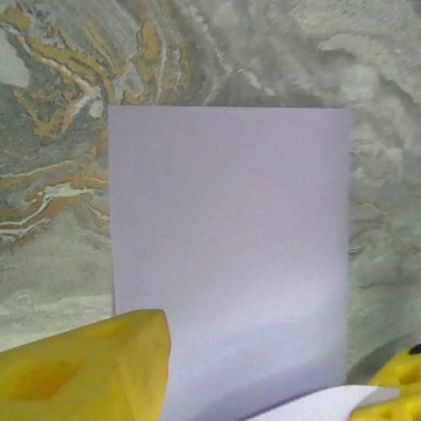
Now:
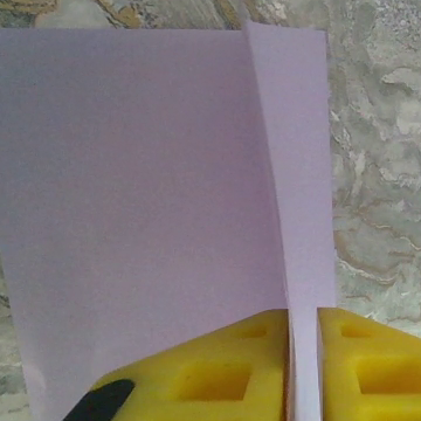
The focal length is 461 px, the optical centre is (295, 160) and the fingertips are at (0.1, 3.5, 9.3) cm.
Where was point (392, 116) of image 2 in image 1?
[335, 84]
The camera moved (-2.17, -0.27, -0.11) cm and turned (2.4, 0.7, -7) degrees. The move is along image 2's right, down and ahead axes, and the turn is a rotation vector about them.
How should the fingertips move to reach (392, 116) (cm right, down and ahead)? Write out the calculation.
In image 1: (335, 84)
Lens distortion: small
Without the rotation = (335, 84) rotated by (-2.4, -0.7, 7) degrees = (337, 109)
Parallax in x = 337 - 392 = -55 px
Pixels from centre = 337 - 295 = 42 px
Depth = (focal length × move right - pixels from centre × move ahead) / parallax = (461 × (-2.17) - 42 × (-0.11)) / (-55) = (-1000.37 - (-4.62)) / (-55) = -995.75 / (-55) = 18.1 cm
Right of the camera = (x - centre x) × depth / focal length = (392 - 295) × 18.1 / 461 = 3.8 cm
Down from the camera = (y - centre y) × depth / focal length = (116 - 160) × 18.1 / 461 = -1.7 cm
Offset = (right, down, depth) - fingertips = (3.8, -1.7, 18.1) - (0.1, 3.5, 9.3) = (3.7, -5.2, 8.8) cm
Is that point where the fingertips would close? no
